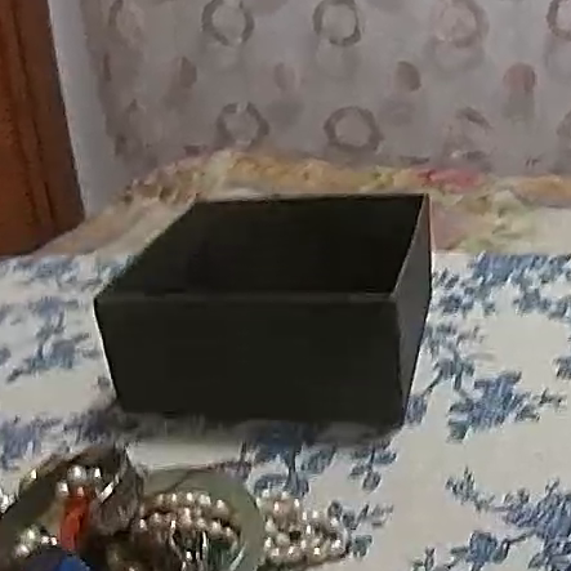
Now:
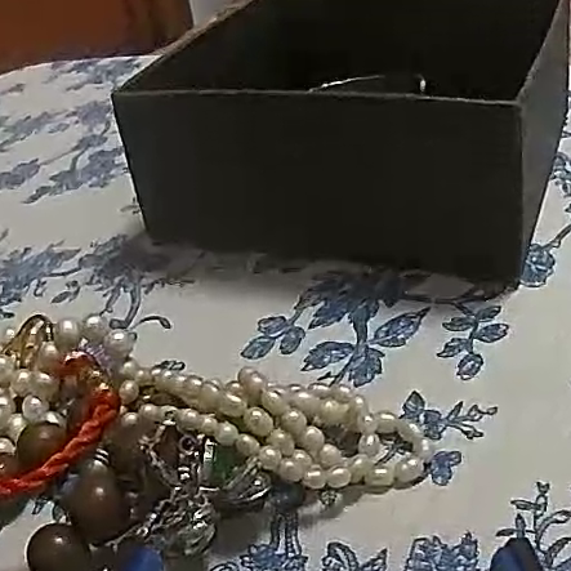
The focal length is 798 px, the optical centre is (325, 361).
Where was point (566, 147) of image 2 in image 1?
[432, 319]
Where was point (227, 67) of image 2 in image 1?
[167, 271]
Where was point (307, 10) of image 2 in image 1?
[224, 221]
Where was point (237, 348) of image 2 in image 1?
hidden
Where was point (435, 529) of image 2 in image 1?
out of view
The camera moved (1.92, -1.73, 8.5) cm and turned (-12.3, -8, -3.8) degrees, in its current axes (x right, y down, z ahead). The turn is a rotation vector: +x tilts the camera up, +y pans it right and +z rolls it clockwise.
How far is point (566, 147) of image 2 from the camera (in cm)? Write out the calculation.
In image 1: (432, 319)
Lens distortion: too large to triangulate
Depth ≈ 29.0 cm
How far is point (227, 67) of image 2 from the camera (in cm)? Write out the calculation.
In image 1: (167, 271)
Lens distortion: too large to triangulate
Depth ≈ 29.3 cm
